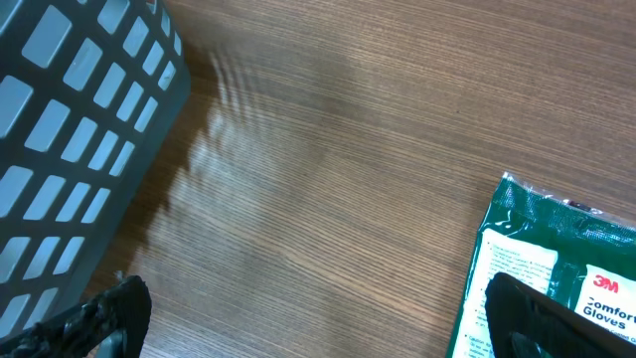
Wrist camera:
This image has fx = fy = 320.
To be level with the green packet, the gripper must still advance 12.2 centimetres.
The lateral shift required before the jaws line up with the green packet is 17.1 centimetres right.
